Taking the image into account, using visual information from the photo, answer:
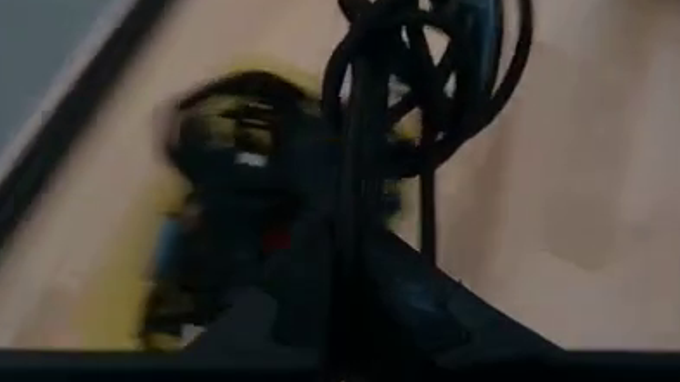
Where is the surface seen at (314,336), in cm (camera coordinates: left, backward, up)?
(0.3, -6.4, -1.6)

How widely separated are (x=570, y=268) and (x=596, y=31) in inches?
7.21

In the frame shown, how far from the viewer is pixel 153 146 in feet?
1.203

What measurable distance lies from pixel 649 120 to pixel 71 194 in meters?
0.389

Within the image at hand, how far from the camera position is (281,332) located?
6.4cm

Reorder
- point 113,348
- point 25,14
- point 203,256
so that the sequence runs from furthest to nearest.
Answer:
point 25,14 → point 113,348 → point 203,256

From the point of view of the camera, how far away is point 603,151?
1.255 feet

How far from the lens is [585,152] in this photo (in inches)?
15.01

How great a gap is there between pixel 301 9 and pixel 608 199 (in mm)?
248

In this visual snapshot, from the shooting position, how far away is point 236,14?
40.9cm

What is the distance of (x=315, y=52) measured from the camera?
1.311ft

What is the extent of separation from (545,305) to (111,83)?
31.8 centimetres

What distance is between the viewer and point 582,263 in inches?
13.94

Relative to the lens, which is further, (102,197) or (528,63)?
(528,63)

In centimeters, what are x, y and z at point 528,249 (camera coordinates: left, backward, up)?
(-11.4, -35.5, -3.5)

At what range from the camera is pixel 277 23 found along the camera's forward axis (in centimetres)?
40.8

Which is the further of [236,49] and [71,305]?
[236,49]

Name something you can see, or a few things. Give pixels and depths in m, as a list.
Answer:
- flat yellow rectangular tray (121, 298): 0.330 m
